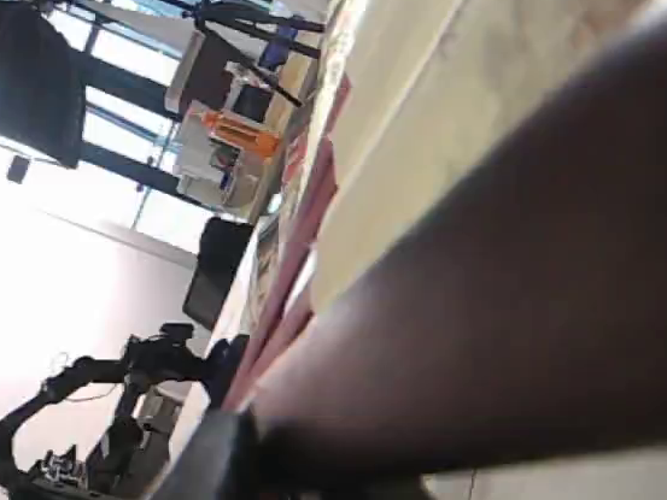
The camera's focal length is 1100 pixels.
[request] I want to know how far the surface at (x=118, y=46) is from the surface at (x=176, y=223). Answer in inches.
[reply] 33.4 in
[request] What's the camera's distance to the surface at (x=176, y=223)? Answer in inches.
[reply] 188.2 in
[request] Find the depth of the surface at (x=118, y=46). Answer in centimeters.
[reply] 486.5 cm
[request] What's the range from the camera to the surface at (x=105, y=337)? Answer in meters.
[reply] 4.425 m
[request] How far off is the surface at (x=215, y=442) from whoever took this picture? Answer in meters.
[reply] 0.106 m
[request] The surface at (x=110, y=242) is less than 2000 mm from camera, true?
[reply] nope
